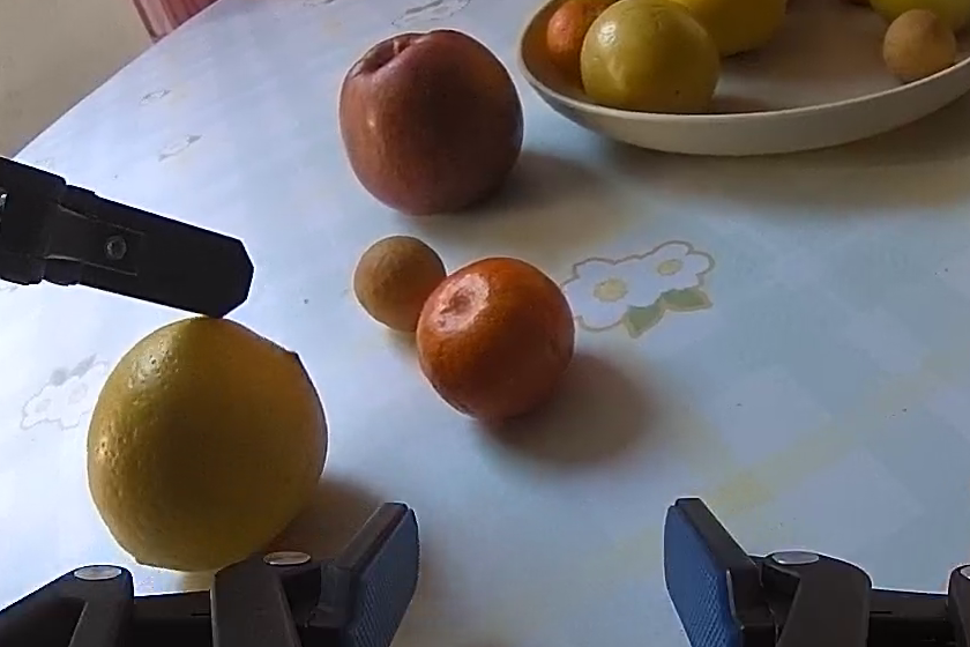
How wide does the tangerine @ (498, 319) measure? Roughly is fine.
4 centimeters
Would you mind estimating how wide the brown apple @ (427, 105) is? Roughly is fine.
6 centimeters
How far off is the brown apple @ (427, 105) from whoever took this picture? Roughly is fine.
27 centimeters
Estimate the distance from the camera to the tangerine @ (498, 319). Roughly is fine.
20 centimeters
